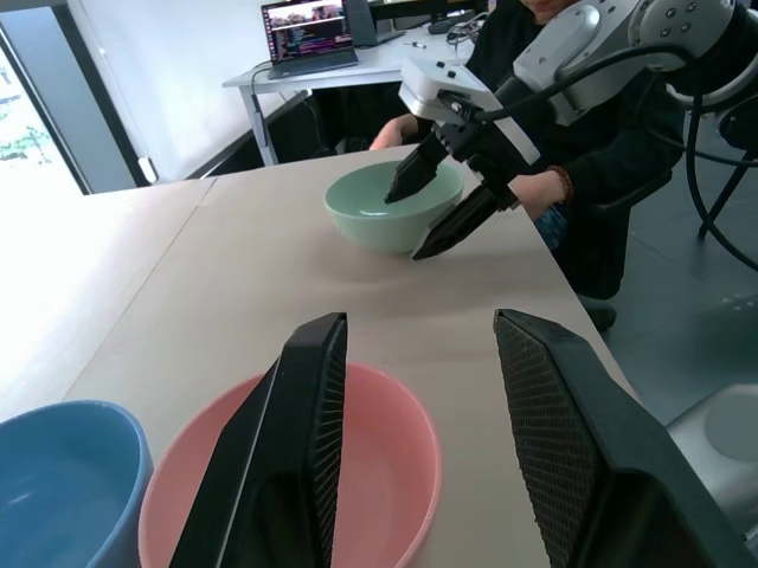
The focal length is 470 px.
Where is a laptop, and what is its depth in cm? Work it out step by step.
Position in the image: (306, 30)
Edge pixels: (268, 41), (348, 29)
Size in the image = √((348 − 268)² + (41 − 29)²) = 81 px
Physical size ≈ 20.8 cm
Depth = focal length × physical size / size in the image = 470 × 20.8 / 81 = 120.7 cm
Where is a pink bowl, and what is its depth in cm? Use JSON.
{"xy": [387, 499], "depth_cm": 22.3}
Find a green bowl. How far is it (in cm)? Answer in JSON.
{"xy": [404, 233], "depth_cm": 39.0}
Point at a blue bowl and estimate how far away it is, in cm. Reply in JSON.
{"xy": [75, 458], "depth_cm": 26.6}
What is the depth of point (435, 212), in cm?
37.7
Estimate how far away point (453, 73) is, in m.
0.289
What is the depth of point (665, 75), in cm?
30.6
